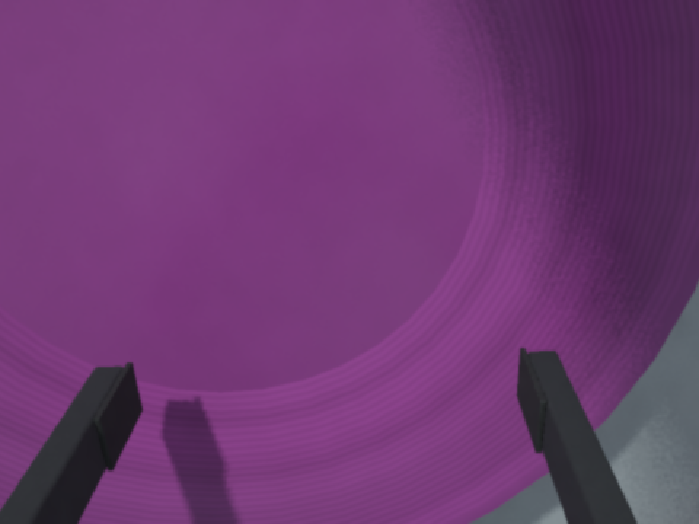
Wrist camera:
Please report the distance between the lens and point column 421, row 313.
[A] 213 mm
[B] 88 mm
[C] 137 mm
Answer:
C
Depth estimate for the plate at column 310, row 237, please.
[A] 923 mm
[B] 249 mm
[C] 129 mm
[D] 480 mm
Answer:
C
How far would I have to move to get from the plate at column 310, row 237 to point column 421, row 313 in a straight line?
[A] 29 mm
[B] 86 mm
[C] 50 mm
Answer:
A
